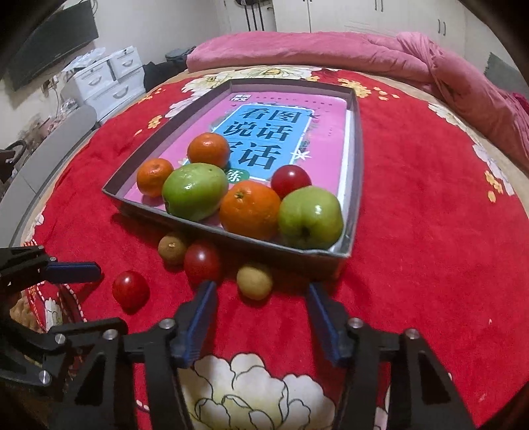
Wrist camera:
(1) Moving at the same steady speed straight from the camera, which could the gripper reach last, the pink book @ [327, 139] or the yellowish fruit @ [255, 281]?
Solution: the pink book
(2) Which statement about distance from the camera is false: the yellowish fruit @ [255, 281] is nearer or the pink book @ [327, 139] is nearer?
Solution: the pink book is nearer
